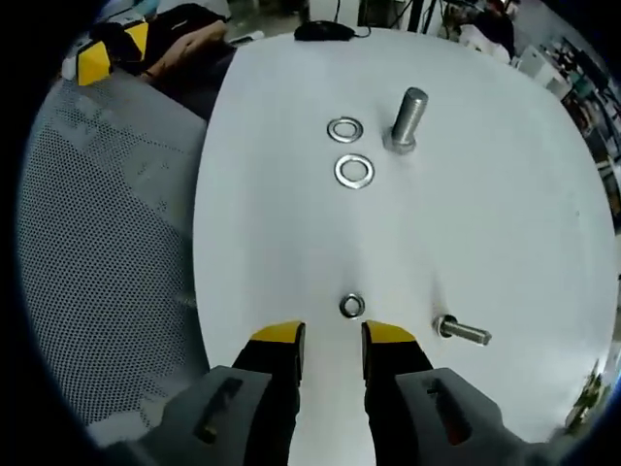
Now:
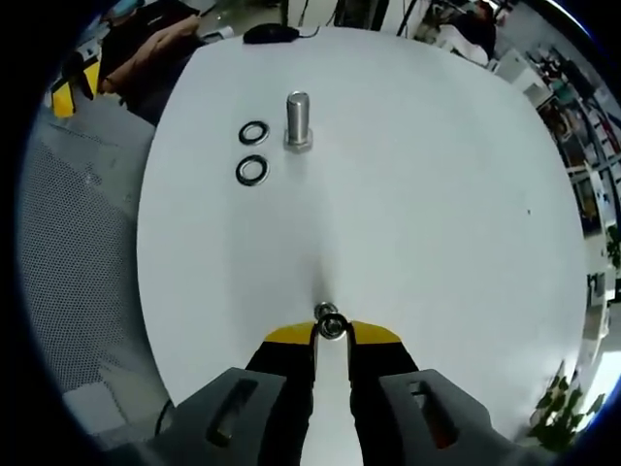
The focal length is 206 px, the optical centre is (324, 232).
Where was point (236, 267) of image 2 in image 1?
[348, 284]
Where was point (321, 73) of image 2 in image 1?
[391, 73]
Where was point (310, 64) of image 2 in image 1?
[376, 64]
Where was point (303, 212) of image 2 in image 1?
[417, 217]
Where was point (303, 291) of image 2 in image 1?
[424, 303]
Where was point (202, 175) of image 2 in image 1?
[287, 174]
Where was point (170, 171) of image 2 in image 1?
[238, 170]
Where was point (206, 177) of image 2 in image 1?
[293, 177]
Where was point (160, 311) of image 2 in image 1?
[235, 342]
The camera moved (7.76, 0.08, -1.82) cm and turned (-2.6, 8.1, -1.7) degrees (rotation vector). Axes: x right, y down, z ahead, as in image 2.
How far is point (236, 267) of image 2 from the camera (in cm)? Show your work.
Same point in image 1: (348, 284)
Lens distortion: too large to triangulate
Depth ≈ 17.7 cm
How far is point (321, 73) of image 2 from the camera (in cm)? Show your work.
Same point in image 1: (391, 73)
Lens distortion: too large to triangulate
Depth ≈ 24.1 cm
